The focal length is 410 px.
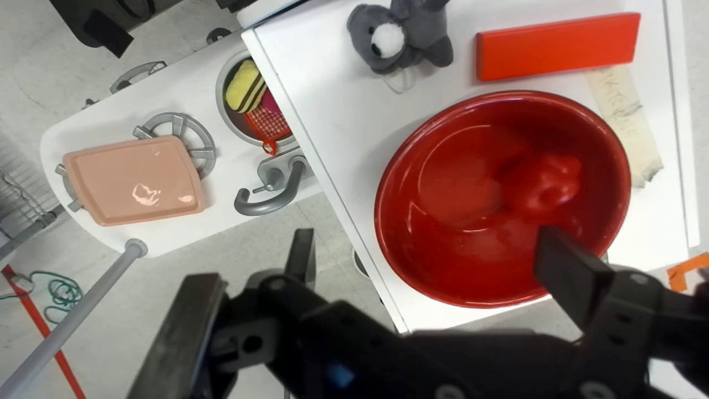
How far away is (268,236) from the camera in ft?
4.367

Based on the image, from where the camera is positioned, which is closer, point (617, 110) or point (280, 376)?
point (280, 376)

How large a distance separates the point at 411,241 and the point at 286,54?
15.6 centimetres

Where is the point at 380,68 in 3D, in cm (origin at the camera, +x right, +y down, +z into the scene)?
(1.7, -8.2, 25.4)

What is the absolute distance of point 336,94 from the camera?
278 millimetres

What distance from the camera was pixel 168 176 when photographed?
0.712m

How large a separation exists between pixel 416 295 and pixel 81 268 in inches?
58.71

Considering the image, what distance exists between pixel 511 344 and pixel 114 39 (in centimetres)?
43.5

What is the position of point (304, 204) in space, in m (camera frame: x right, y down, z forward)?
(-0.154, 0.017, 1.266)

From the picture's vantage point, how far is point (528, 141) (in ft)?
0.935

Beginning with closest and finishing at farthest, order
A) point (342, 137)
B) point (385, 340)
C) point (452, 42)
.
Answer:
point (385, 340), point (452, 42), point (342, 137)

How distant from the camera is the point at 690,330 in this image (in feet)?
0.364

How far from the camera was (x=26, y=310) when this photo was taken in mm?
1533

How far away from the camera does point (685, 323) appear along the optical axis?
4.35 inches

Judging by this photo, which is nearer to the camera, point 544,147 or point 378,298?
point 544,147

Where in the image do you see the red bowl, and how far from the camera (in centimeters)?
(471, 255), 31.1 centimeters

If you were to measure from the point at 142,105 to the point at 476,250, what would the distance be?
612 millimetres

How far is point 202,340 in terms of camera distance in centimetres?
9.0
